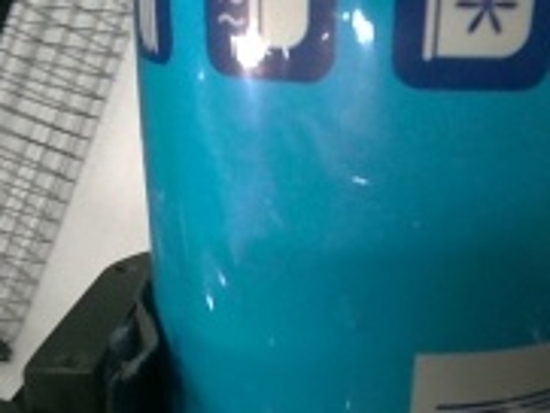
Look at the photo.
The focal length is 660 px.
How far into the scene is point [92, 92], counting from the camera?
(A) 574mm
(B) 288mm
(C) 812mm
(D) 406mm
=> D
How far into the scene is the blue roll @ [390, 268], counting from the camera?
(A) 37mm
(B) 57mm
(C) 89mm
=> B
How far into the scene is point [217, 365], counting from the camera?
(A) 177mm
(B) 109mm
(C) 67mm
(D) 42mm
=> C
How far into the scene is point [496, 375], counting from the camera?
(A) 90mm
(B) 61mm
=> B
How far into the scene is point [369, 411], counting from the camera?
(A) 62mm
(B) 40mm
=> A
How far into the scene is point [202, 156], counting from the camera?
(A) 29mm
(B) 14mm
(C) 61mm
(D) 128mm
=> C
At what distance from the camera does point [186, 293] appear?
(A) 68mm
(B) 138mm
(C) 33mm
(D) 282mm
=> A
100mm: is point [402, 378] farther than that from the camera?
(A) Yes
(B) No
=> B
